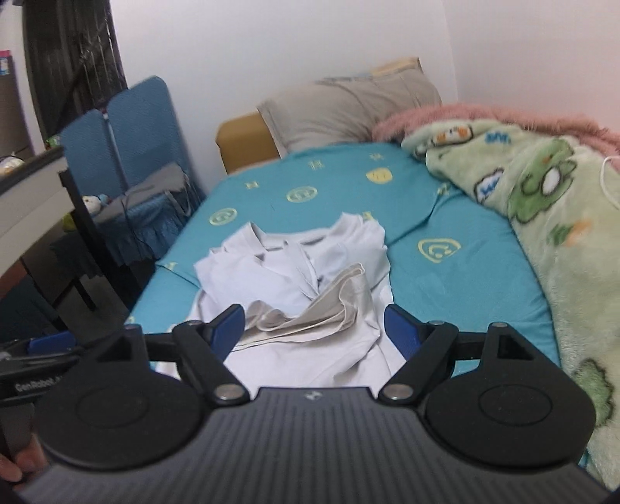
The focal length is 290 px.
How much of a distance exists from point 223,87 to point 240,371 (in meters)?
1.186

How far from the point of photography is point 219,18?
920 millimetres

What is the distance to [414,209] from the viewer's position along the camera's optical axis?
547 millimetres

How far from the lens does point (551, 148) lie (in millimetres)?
363

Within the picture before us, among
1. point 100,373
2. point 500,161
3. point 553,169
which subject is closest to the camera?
point 100,373

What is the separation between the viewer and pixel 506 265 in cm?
35.5

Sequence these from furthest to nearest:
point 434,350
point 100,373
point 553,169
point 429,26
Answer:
1. point 429,26
2. point 553,169
3. point 434,350
4. point 100,373

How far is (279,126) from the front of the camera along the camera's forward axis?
3.289ft

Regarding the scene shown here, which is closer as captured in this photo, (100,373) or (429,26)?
(100,373)

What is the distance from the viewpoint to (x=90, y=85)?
1074 millimetres

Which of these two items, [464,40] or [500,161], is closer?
[500,161]

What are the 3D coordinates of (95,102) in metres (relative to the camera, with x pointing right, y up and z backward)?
(-1.232, 0.765, -1.128)

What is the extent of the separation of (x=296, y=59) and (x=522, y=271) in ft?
3.672

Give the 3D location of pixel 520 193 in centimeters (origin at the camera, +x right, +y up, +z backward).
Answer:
(34.2, 7.5, -38.6)

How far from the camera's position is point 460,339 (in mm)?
84

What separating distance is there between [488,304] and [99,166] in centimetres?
163.6

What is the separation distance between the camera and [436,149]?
0.626 m

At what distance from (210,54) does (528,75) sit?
47.94 inches

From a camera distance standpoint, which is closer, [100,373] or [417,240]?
[100,373]

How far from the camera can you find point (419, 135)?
2.195ft

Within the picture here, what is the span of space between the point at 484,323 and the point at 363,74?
3.370 ft

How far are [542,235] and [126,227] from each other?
1.208 metres

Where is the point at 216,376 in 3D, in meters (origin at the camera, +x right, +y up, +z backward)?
(-0.024, -0.033, -0.062)
